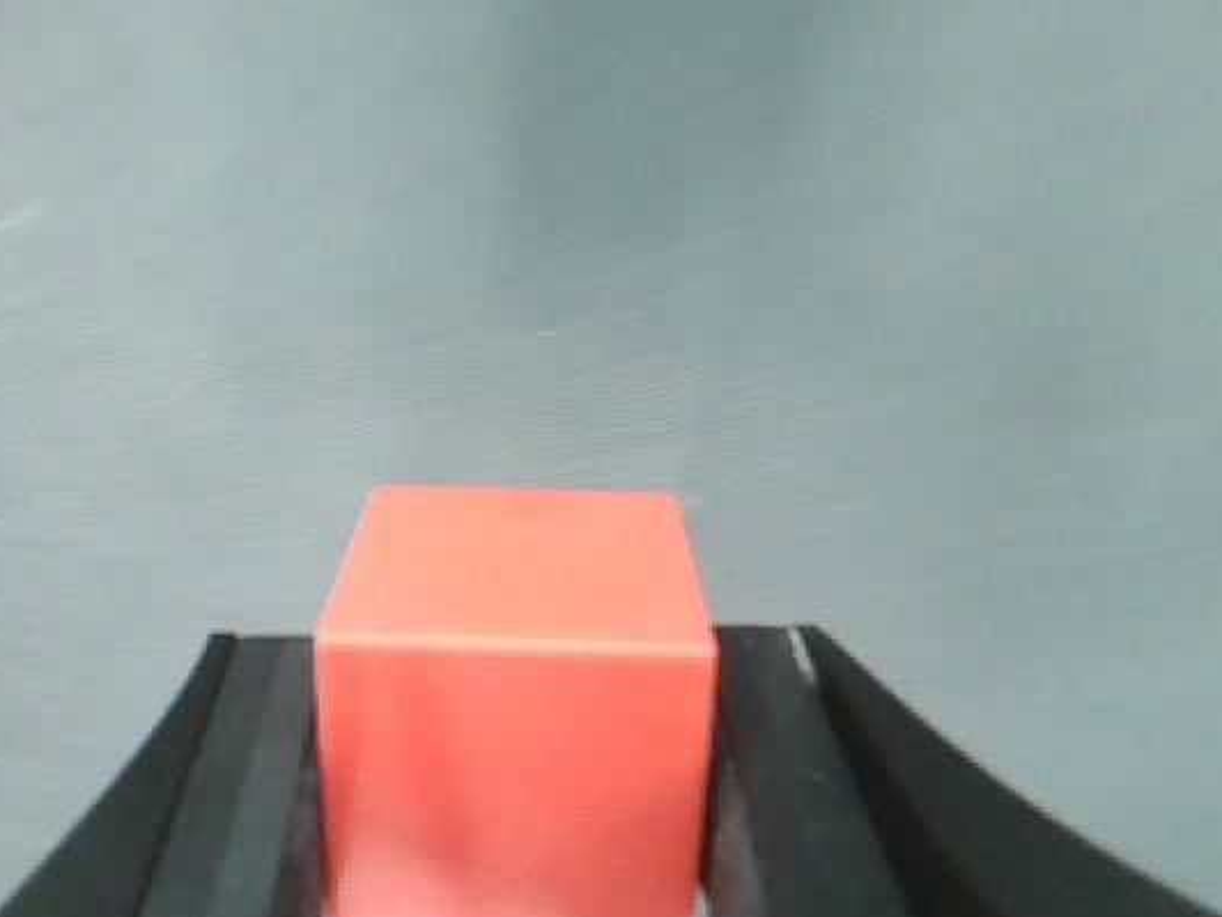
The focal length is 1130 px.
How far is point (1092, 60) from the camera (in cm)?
21.4
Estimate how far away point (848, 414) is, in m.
0.23
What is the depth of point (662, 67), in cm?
22.6
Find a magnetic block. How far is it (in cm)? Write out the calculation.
Position in the image: (517, 637)
Edges: (320, 722), (711, 730)
Size in pixels = √((711 − 320)² + (730 − 722)²) = 391 px
True size ≈ 3.4 cm
Distance = focal length × true size ÷ size in pixels = 1130 × 3.4 ÷ 391 = 9.8 cm
